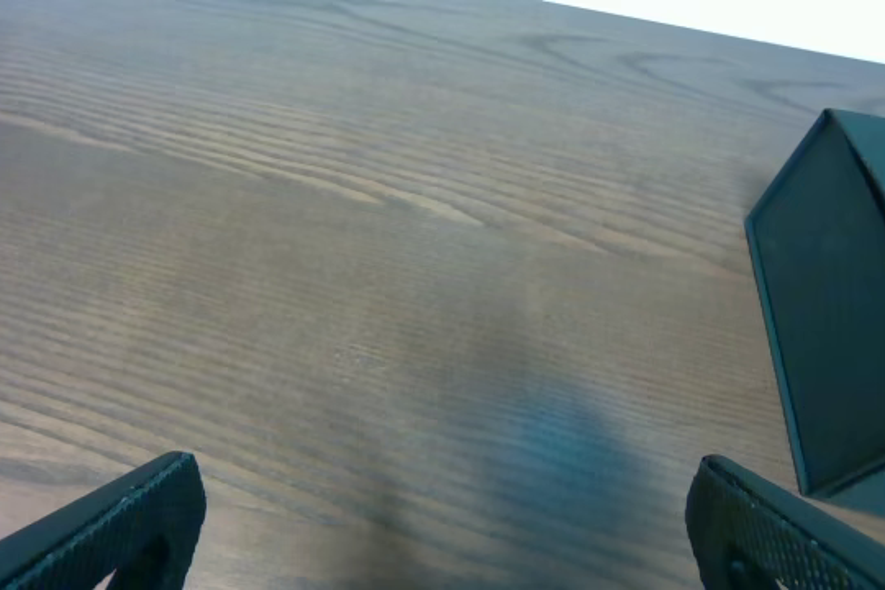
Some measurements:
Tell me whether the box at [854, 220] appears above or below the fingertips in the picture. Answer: above
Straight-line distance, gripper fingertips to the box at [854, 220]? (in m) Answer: 0.241
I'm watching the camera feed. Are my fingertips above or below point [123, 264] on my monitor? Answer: below
